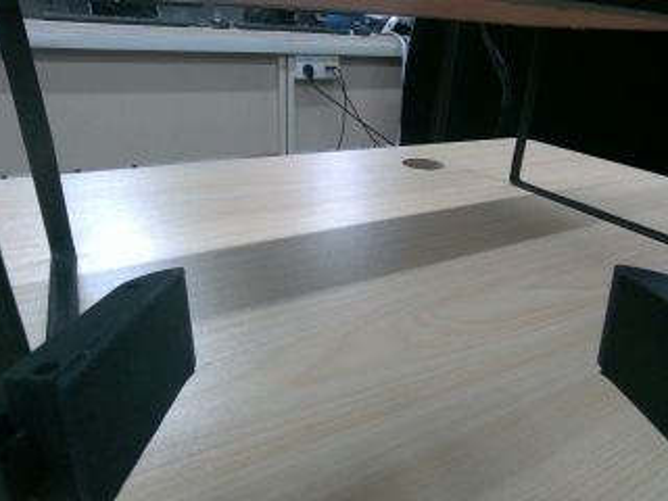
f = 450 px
**Give the depth of point column 602, row 437 relative to the camera. In cm, please. A rough figure will do.**
21 cm

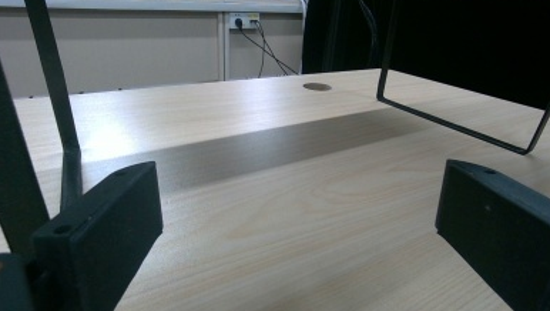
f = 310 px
**Give the depth of point column 391, row 224 relative to the camera. In cm, please. A rough figure will do.**
26 cm

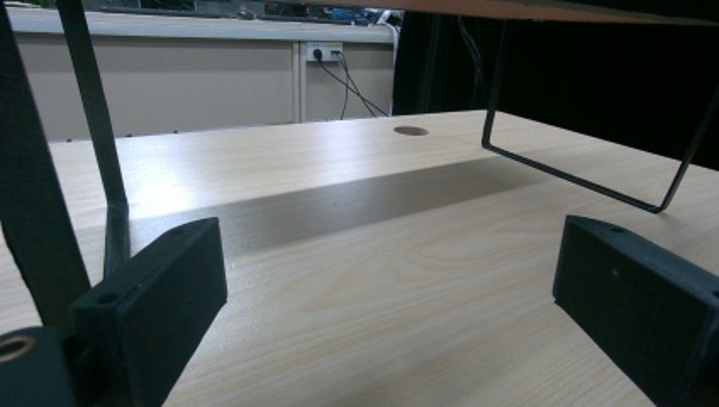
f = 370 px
**Give the depth of point column 275, row 68 relative to the camera. In cm, please. A rough figure will do.**
135 cm

